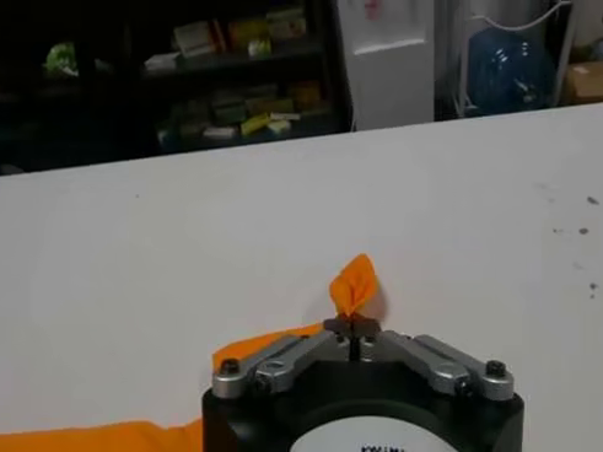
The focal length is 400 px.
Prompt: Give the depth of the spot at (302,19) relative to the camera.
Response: 151.6 centimeters.

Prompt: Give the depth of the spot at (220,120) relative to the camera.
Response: 179.0 centimeters.

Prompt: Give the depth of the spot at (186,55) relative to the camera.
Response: 164.0 centimeters.

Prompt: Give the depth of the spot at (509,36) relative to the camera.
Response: 135.5 centimeters.

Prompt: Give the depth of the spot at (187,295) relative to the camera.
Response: 29.3 centimeters.

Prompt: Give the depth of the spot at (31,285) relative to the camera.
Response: 34.2 centimeters.

